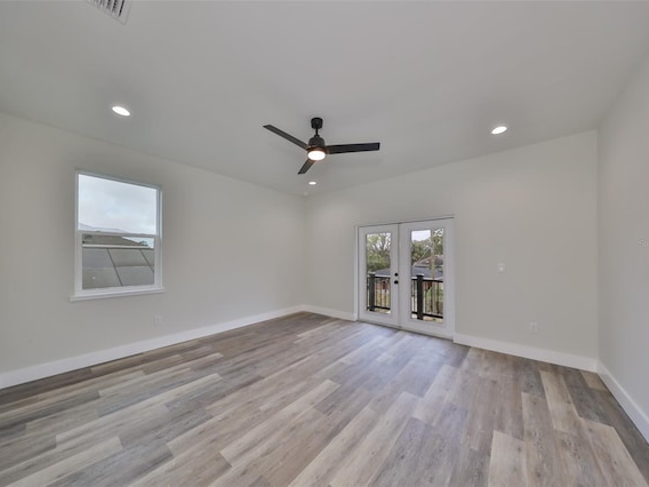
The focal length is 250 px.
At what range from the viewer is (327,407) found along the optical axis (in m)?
2.28

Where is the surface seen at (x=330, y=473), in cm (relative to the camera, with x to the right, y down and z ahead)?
(3, 146, 159)

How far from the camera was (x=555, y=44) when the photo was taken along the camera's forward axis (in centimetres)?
186

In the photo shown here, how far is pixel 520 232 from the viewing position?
3607mm

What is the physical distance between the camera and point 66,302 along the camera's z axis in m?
2.84

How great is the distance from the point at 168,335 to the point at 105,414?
1666mm

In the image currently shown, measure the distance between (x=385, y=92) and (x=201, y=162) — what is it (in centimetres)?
299

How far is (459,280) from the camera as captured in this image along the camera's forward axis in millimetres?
4069

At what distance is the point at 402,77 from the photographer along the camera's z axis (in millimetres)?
2136

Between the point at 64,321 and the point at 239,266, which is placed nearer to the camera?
the point at 64,321

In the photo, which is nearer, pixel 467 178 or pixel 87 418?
pixel 87 418

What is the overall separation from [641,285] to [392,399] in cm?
225

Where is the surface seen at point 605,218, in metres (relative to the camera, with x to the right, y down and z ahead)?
(3.05, -0.27, 2.89)

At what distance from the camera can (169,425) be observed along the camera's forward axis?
1.98 m

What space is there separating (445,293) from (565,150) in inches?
95.5

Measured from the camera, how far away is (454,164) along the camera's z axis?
13.6 feet

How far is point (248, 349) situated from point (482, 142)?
4288mm

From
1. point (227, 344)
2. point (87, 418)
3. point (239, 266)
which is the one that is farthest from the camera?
point (239, 266)

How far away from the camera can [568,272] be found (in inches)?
129

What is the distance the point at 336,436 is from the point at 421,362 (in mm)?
1752

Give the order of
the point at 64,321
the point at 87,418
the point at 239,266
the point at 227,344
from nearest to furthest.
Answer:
the point at 87,418 < the point at 64,321 < the point at 227,344 < the point at 239,266

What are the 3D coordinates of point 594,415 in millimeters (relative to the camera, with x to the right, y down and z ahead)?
(2306, 1477, 2265)

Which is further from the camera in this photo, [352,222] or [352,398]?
[352,222]
